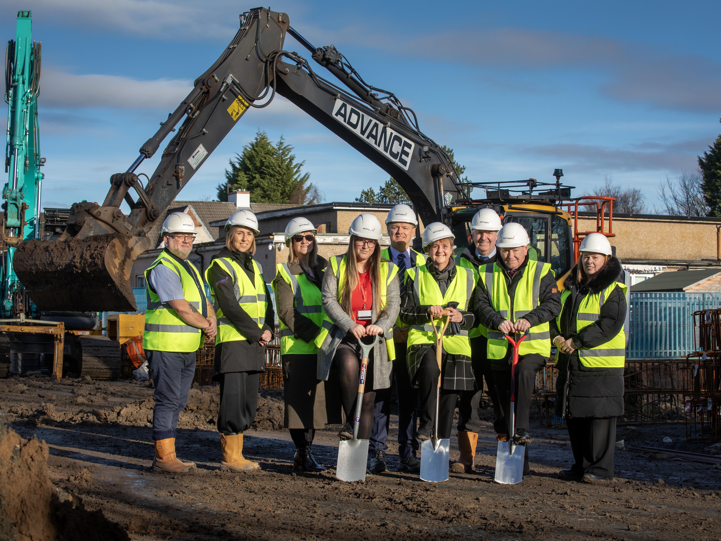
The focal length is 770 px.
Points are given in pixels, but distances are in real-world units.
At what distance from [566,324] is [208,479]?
10.7 feet

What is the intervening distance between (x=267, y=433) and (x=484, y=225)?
396 centimetres

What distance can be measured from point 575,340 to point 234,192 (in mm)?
37059

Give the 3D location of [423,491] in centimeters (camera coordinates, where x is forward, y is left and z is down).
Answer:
(580, -48, 167)

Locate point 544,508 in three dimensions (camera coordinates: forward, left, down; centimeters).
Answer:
(538, -129, 167)

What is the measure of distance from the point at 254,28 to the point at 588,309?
298 inches

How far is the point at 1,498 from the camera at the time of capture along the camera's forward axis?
3.70 metres

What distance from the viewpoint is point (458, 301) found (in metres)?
6.50

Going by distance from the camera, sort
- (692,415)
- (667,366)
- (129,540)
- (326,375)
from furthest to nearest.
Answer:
(667,366), (692,415), (326,375), (129,540)

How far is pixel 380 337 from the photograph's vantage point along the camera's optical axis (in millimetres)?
6275

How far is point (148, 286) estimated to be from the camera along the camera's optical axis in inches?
256

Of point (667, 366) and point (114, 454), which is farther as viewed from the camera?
point (667, 366)

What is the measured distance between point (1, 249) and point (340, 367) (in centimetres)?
1230

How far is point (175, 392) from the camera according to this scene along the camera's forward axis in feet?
20.7

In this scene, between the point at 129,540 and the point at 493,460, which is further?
the point at 493,460

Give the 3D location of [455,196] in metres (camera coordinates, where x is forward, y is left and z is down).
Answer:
(12.94, -1.60, -1.25)

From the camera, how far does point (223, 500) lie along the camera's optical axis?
5.39m

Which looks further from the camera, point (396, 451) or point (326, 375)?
point (396, 451)

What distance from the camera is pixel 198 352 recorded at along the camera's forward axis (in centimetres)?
1614

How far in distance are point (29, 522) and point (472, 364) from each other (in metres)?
3.94

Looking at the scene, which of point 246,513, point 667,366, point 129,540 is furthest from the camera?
point 667,366

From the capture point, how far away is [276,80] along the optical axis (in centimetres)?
1209

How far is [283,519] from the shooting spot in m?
4.88
